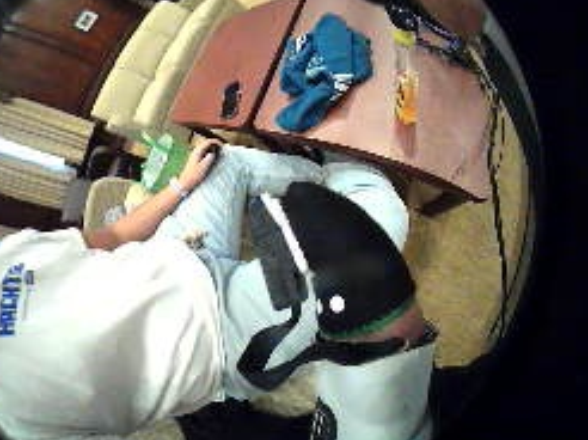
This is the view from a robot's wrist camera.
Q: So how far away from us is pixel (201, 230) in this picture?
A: 44.0 centimeters
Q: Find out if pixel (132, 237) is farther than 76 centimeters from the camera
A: no
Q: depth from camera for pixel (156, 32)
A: 83.8 centimeters
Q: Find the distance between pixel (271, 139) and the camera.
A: 64.2 centimeters
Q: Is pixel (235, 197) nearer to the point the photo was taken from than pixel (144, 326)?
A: no
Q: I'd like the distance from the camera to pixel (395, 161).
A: 35.2 centimeters
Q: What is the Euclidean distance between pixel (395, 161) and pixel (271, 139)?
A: 44.4 centimeters
